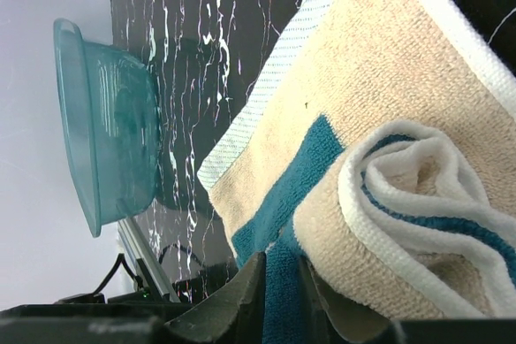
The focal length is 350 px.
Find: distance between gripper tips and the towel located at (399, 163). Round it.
6 centimeters

